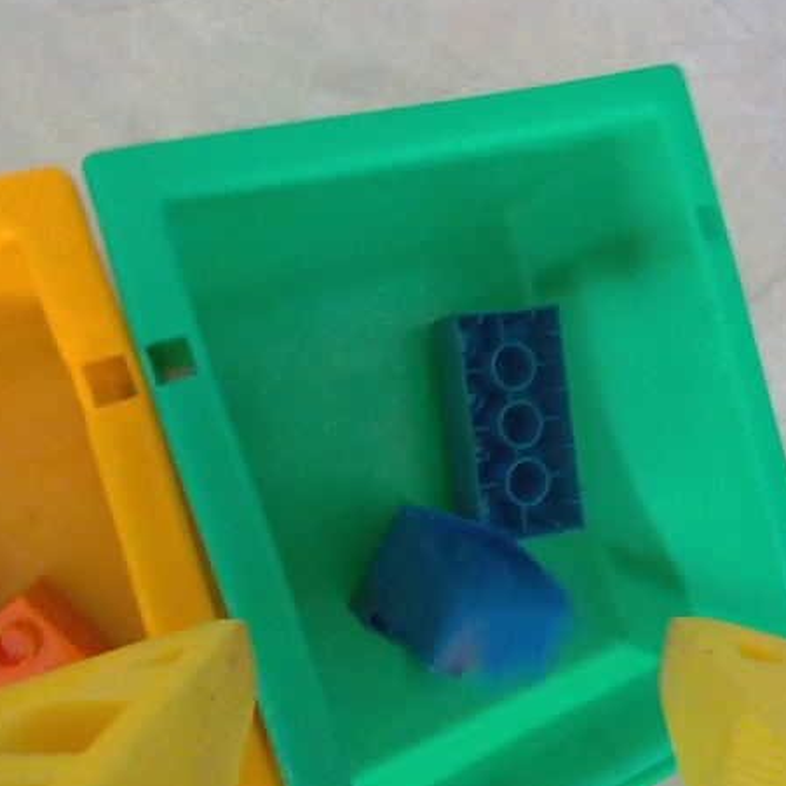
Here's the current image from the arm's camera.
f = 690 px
- Shift the hand to face the green bin near (375,122): how much over and up or down?
A: left: 1 cm, down: 6 cm
B: left: 1 cm, up: 6 cm
- B
- What's the along-axis gap between the gripper tips and the green bin near (375,122)?
A: 6 cm
B: 29 cm
C: 63 cm
D: 14 cm
- A
- how far ahead along the gripper direction is the blurred blue lego near (462,595)
A: 12 cm
B: 6 cm
- B
- Tell me whether the long blue lego near (511,415) is left or right of the end effector.
A: right
B: left
- A
